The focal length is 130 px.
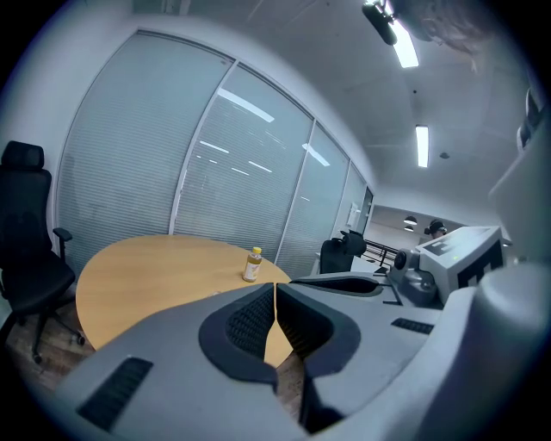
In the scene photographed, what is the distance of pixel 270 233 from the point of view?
4.558 feet

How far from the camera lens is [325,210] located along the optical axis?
187.5 cm

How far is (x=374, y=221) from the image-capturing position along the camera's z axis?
12.650ft

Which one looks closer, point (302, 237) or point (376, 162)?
point (302, 237)

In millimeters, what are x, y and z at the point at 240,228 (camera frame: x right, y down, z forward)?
(-312, 61, 1174)

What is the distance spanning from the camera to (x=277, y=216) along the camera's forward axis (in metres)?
1.385

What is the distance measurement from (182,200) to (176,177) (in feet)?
0.562

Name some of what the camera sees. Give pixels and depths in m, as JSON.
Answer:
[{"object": "bottle", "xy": [253, 264], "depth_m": 0.580}]

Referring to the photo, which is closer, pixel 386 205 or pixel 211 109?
pixel 211 109

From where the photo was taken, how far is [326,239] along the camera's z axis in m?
2.085

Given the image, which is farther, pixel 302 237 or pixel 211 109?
pixel 302 237

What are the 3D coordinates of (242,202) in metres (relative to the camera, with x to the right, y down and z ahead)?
(-0.285, -0.170, 1.124)

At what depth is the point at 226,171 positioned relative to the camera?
3.221ft

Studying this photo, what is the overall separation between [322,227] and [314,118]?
1521 millimetres

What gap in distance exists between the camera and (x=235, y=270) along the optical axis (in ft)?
2.184

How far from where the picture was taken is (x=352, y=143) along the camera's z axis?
1.993 meters

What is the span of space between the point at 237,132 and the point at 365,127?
8.981ft

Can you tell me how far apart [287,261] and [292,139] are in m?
1.449
